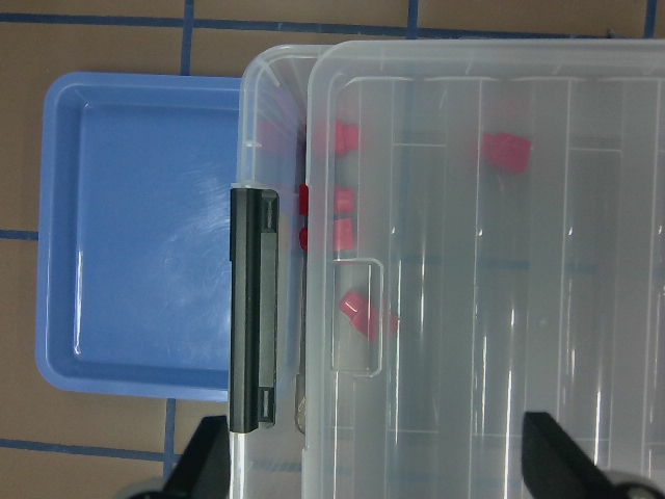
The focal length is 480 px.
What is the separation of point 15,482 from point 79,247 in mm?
278

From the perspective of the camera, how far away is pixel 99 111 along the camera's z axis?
51.7 centimetres

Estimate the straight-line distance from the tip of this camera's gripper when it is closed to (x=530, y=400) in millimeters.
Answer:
207

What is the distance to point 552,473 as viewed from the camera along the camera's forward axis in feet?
0.409

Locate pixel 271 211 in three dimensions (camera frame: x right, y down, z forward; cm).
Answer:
(-4.5, -2.8, 34.4)

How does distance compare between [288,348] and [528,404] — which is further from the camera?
[288,348]

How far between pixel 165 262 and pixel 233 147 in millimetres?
144

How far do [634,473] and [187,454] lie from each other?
0.326 meters

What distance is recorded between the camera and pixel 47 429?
535 mm

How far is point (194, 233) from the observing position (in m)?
0.518

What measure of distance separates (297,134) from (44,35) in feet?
1.016

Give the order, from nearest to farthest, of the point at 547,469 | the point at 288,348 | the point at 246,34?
the point at 547,469 → the point at 288,348 → the point at 246,34

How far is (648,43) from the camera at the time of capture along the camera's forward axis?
0.284m

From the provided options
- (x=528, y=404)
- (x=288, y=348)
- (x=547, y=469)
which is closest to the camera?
(x=547, y=469)

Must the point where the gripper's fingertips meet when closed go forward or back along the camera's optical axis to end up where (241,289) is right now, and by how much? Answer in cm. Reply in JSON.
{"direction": "forward", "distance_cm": 17.8}

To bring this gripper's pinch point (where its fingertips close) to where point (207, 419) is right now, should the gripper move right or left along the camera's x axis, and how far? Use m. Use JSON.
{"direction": "left", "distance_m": 0.050}

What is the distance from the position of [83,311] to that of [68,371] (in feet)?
0.212

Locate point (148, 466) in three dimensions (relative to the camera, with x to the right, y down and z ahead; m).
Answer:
(-0.207, 0.237, 0.531)

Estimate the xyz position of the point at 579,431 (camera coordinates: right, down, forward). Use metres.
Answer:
(0.163, 0.120, 0.321)

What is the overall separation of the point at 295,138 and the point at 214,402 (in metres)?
0.295

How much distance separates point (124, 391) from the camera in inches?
19.87

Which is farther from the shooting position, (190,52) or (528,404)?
(190,52)

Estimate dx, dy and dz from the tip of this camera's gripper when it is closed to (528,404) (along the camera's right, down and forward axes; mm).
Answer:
(118, 46, 165)

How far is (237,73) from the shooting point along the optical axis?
20.15 inches

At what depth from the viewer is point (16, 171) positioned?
52.5cm

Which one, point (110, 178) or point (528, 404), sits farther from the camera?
point (110, 178)

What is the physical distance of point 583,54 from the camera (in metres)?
0.294
